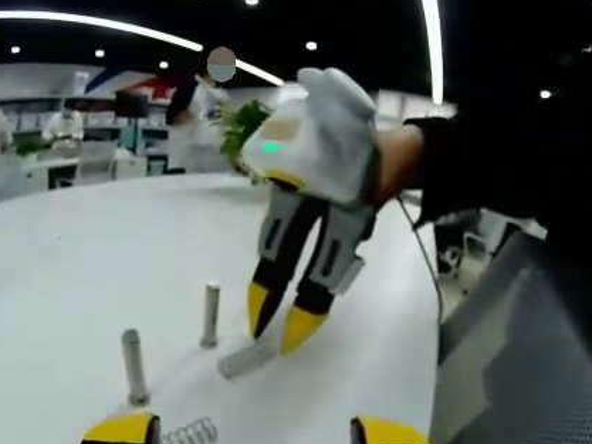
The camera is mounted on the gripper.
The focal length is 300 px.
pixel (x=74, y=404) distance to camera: 13.6 centimeters.
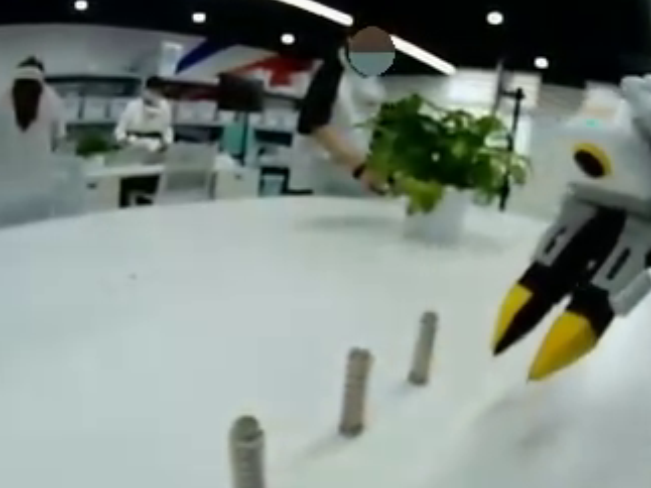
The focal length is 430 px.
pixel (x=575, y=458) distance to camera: 22.5 centimeters.
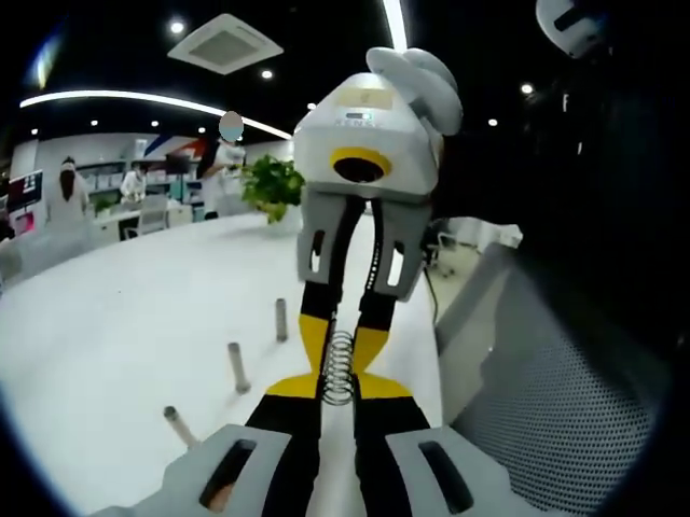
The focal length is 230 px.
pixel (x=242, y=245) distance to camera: 73.2 centimeters.
